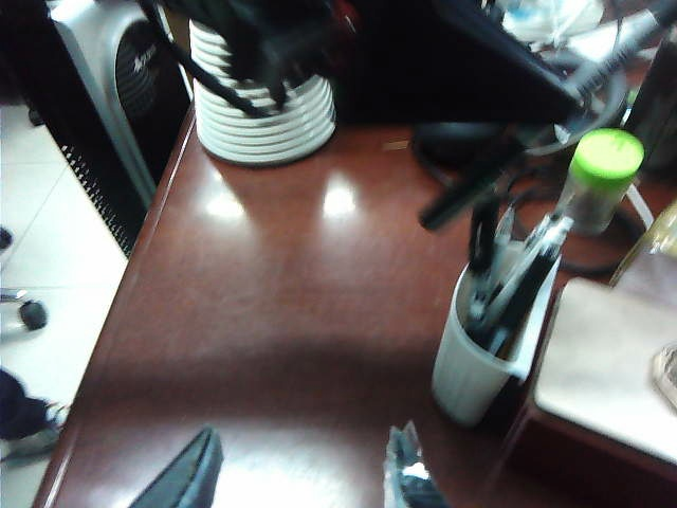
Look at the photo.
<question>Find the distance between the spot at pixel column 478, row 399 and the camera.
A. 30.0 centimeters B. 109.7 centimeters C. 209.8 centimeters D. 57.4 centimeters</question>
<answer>A.</answer>
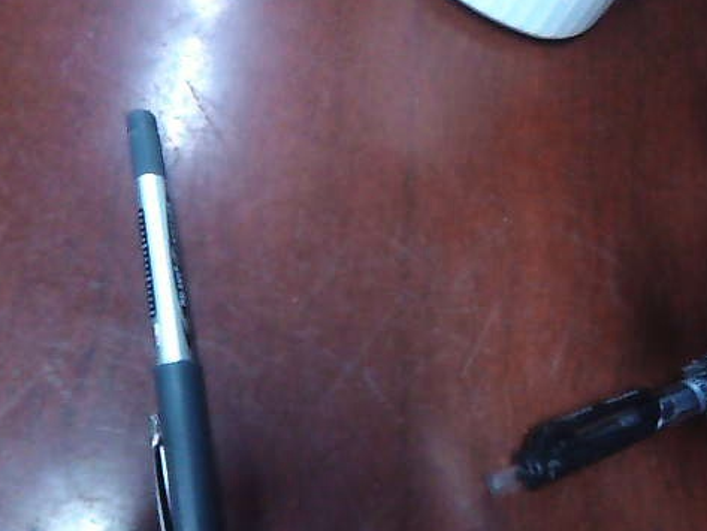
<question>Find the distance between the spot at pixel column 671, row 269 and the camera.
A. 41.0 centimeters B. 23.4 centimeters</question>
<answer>B.</answer>
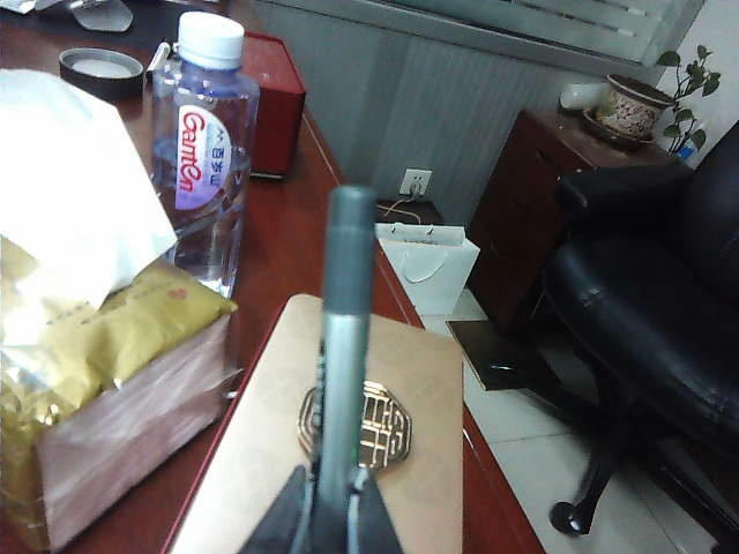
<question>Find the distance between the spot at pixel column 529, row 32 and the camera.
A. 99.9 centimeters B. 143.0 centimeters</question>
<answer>B.</answer>
